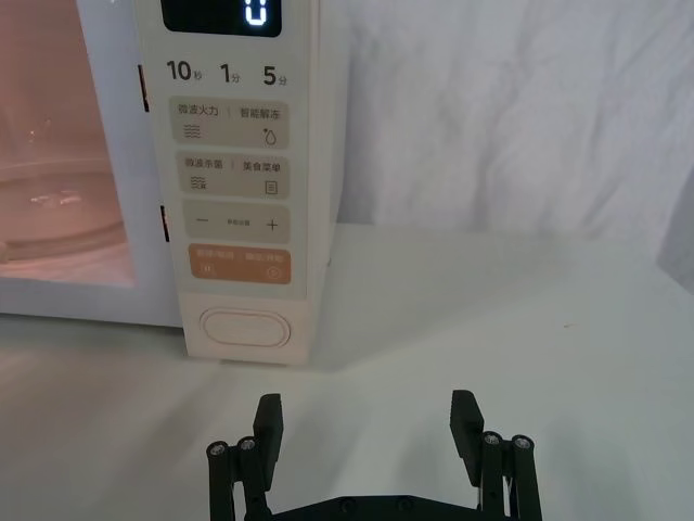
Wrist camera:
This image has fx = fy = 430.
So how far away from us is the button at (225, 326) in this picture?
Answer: 26.6 cm
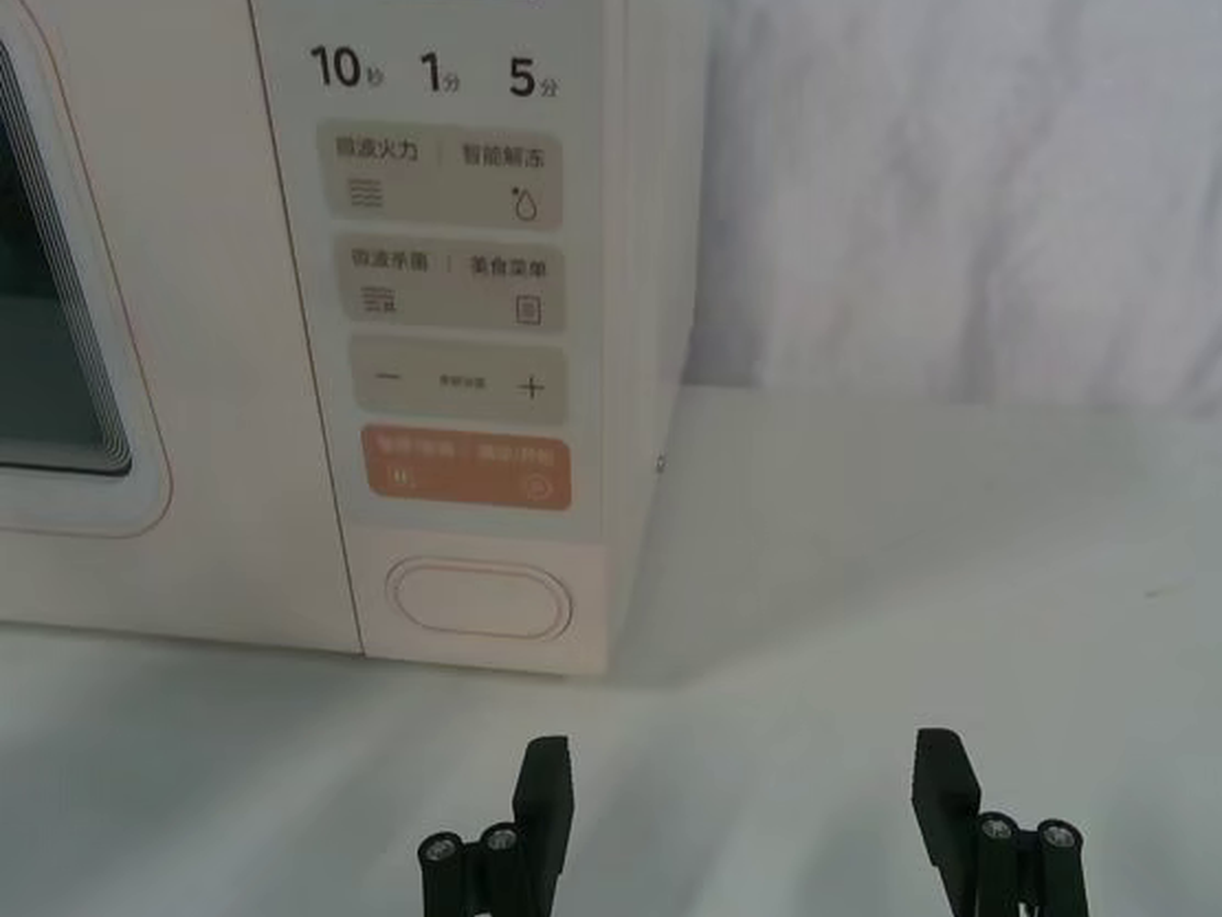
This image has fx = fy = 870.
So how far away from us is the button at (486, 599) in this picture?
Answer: 26.2 cm
